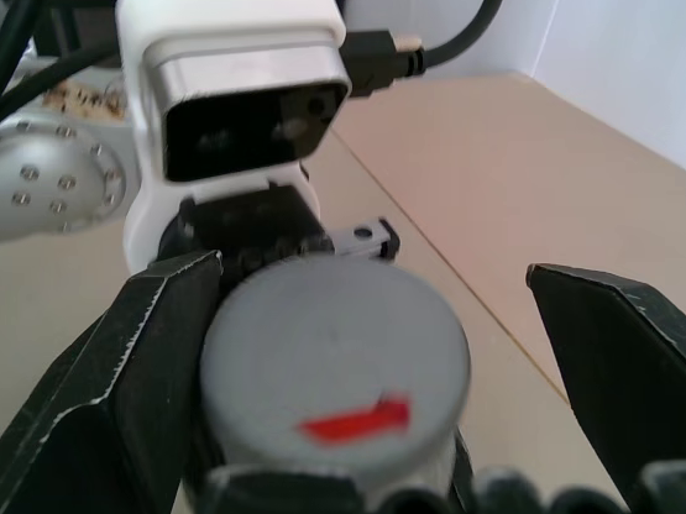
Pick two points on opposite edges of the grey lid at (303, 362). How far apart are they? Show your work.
True size ≈ 4.6 cm
Edges: (205, 342), (466, 395)
Size in pixels = √((466 - 205)² + (395 - 342)²) = 266 px
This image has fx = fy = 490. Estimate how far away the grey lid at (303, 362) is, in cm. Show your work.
Distance from the camera = focal length × true size / size in pixels = 490 × 4.6 / 266 = 8.5 cm
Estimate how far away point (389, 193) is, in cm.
50.1
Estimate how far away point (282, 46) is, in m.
0.100
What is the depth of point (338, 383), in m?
0.080
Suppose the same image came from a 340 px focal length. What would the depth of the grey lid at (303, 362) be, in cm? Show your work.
Distance from the camera = focal length × true size / size in pixels = 340 × 4.6 / 266 = 5.9 cm
